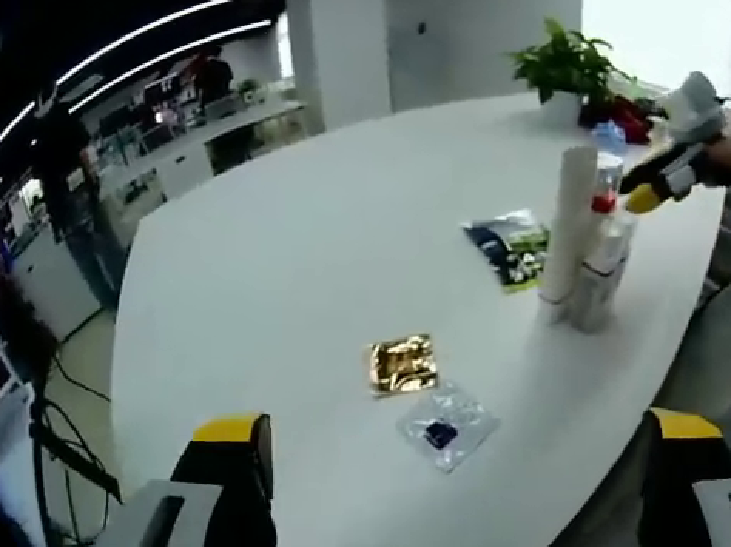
nearest to cam (the spot at (x=535, y=466)|the spot at (x=219, y=325)) = spot at (x=535, y=466)
sensor-to-spot at (x=357, y=16) distance (centimetres) = 211.8
range to the spot at (x=526, y=486) (centimetres) = 18.4
farther one between the spot at (x=596, y=68) and the spot at (x=523, y=435) = spot at (x=596, y=68)
lens-to-spot at (x=545, y=68) distance (centimetres) = 76.9
Euclidean distance the spot at (x=545, y=68) to the spot at (x=219, y=325) (centimetres) = 108.7
